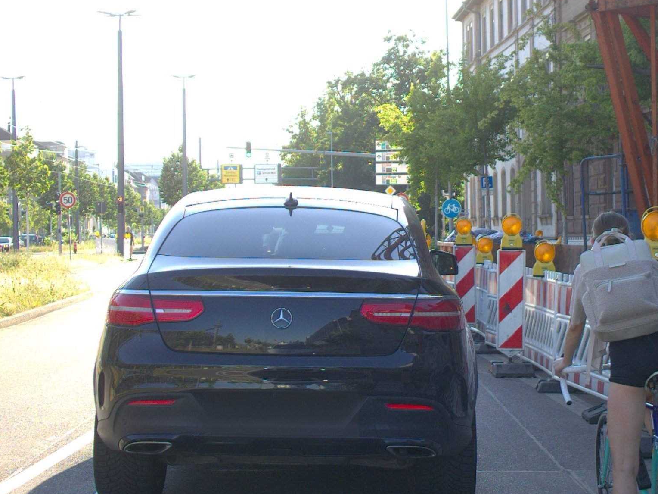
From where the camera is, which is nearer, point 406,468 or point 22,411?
point 406,468

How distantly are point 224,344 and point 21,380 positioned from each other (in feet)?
24.9

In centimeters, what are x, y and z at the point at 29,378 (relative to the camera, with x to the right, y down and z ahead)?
(-293, 128, 1453)

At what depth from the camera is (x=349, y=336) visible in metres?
6.97

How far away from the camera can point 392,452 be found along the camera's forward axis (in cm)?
692

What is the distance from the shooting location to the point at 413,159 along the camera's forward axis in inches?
2364

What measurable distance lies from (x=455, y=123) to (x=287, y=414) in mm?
37232

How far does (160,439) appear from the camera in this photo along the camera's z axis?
276 inches

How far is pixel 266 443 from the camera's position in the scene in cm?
699

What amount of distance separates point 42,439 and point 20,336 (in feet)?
32.5

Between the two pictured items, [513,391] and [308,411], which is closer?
[308,411]

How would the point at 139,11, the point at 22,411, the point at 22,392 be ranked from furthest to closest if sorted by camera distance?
the point at 139,11 → the point at 22,392 → the point at 22,411

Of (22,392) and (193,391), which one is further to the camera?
(22,392)

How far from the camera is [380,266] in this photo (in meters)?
7.21

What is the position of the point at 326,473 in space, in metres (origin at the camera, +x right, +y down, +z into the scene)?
(-0.01, 1.16, 7.65)

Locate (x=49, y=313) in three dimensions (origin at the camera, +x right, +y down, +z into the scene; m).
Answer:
(-4.54, 1.07, 24.02)

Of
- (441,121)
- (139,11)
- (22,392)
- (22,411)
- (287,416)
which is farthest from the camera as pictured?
(139,11)

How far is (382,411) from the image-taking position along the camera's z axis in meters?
6.97

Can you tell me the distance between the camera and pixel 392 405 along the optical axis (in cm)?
699

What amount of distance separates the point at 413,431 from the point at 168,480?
177 centimetres

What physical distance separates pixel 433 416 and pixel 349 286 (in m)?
0.73

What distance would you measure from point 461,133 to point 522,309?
93.9 feet

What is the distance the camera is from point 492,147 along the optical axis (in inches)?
1713
